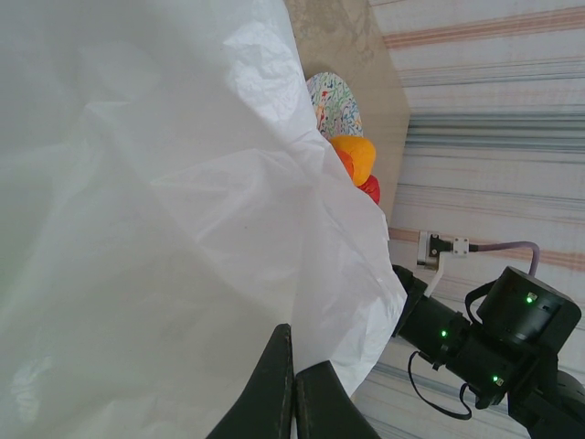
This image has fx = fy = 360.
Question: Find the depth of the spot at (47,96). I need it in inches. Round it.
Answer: 8 in

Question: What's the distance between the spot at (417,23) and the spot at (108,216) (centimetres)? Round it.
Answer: 52 cm

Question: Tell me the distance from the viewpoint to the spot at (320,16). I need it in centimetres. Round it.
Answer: 39 cm

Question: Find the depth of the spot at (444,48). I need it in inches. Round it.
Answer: 23 in

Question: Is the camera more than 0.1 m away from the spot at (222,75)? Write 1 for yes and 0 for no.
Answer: 1

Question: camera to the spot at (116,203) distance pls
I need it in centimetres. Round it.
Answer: 23 cm

